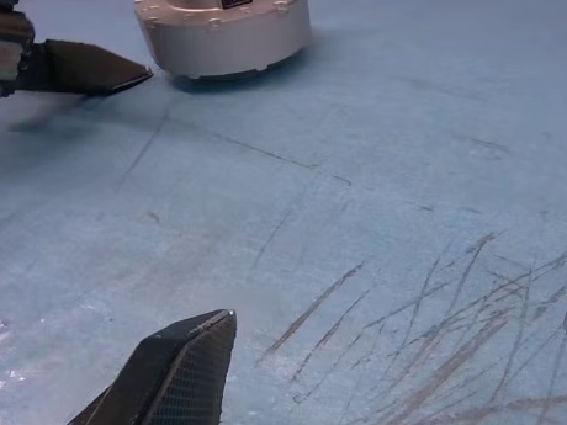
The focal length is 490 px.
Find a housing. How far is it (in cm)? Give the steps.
Location: (222, 25)
Opposite edges: (143, 33), (308, 14)
Apparent span = sqrt((308 - 143)^2 + (33 - 14)^2) = 166 px
Real span ≈ 9.1 cm
Distance from the camera = focal length * real span / apparent span = 490 * 9.1 / 166 = 26.9 cm
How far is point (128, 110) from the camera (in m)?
0.262
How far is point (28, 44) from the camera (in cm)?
22.8
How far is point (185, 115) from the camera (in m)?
0.253
